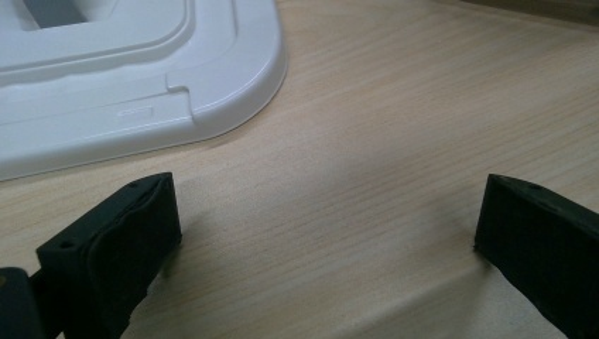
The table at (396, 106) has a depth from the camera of 12.1 centimeters.
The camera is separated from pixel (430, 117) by 11.9 centimeters.
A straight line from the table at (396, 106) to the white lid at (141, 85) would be 9.8 centimeters long.
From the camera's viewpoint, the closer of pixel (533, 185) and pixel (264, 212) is pixel (533, 185).
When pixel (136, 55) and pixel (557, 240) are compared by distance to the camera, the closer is pixel (557, 240).
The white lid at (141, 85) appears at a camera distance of 11.4 centimeters.
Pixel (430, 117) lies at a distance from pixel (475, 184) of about 3.0 centimeters.
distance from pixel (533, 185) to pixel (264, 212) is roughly 7.6 centimeters
